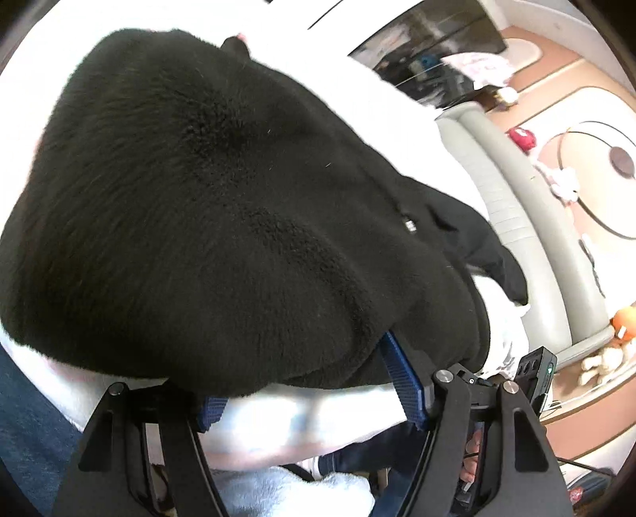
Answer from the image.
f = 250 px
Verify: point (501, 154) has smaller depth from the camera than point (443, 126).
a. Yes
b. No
a

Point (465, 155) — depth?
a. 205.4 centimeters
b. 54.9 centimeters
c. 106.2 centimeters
c

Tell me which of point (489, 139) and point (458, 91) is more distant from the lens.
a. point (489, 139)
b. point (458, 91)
b

